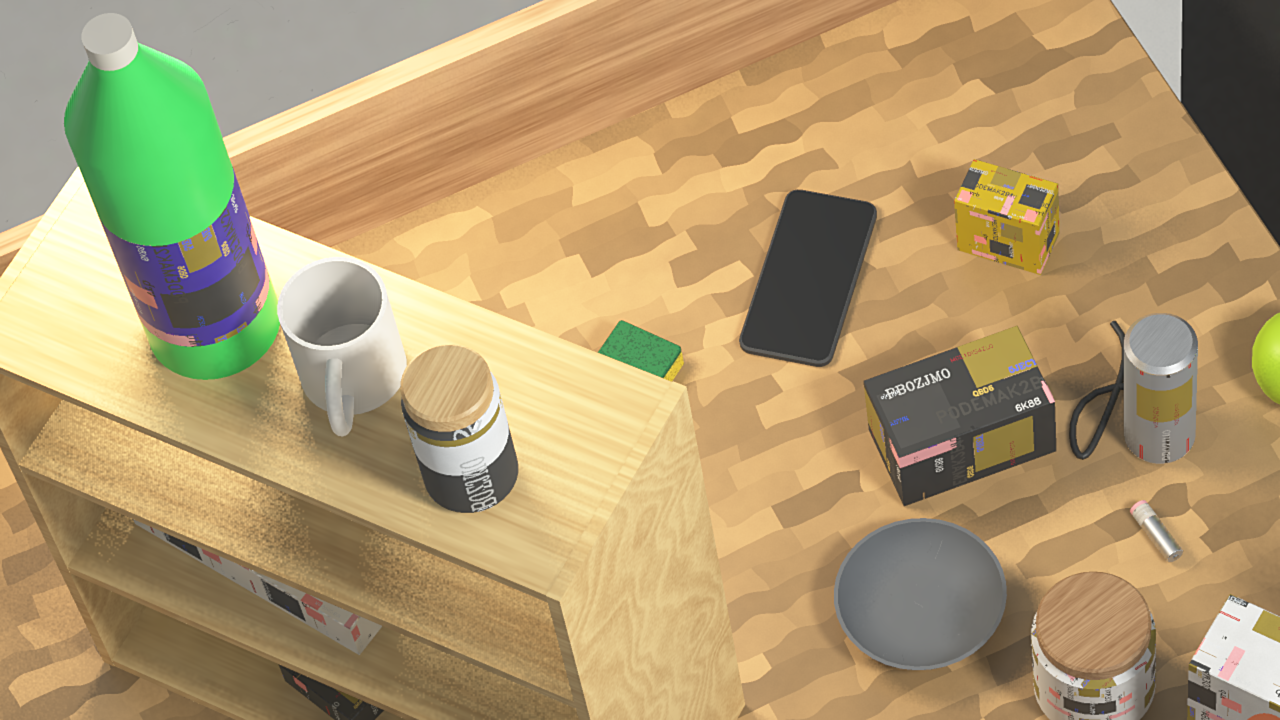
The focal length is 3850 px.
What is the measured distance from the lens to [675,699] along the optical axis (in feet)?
8.681

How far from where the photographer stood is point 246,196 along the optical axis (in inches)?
116.65

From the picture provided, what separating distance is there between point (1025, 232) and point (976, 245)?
5.6cm

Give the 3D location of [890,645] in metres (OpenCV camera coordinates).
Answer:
(0.183, 0.208, 2.810)

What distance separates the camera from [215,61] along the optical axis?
13.698 ft

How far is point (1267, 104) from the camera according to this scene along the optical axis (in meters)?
3.245

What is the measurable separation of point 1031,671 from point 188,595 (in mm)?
610

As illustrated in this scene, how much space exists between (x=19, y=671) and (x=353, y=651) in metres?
0.332

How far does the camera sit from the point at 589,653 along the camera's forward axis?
2446 mm

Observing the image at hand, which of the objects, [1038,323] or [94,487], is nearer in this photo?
[94,487]

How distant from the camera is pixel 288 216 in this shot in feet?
9.859

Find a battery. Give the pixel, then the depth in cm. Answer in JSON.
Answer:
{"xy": [1156, 531], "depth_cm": 282.7}

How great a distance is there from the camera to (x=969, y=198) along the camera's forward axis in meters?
2.935

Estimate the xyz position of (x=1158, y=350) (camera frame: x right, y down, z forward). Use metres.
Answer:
(0.373, -0.007, 2.769)

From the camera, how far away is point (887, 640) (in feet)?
9.230

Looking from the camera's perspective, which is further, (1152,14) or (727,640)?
(1152,14)

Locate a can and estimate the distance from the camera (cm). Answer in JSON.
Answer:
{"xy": [1160, 387], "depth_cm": 277.7}

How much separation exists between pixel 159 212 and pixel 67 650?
66.5 cm

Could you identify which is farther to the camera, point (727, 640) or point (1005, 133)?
point (1005, 133)
